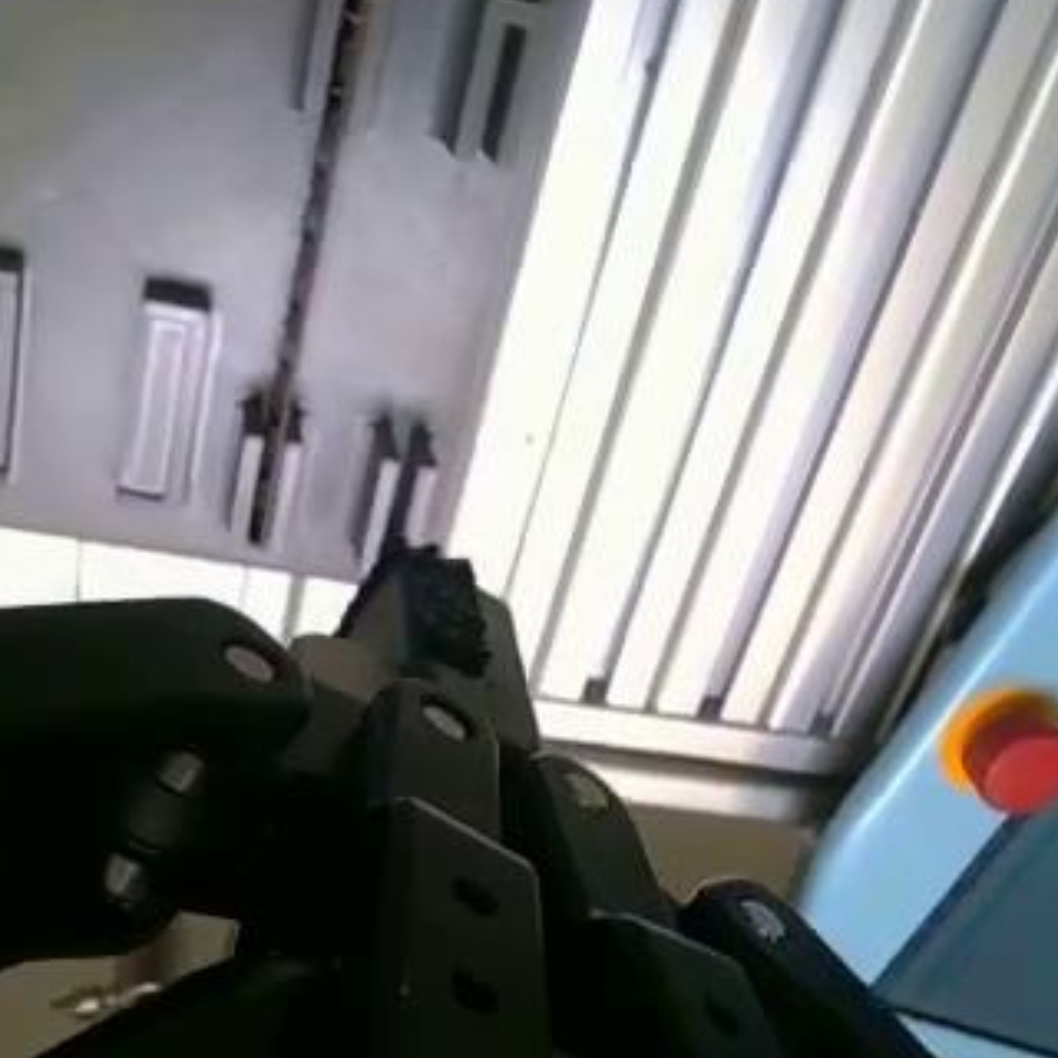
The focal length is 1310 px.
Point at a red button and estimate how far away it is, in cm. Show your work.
Location: (1023, 758)
Edge pixels: (982, 723), (1057, 798)
Span in pixels = √((1057 - 982)² + (798 - 723)²) = 106 px
Physical span ≈ 3.0 cm
Depth = focal length · physical span / span in pixels = 1310 · 3.0 / 106 = 37.1 cm
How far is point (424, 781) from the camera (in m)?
0.11
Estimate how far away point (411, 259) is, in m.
0.33
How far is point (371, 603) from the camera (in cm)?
15.8
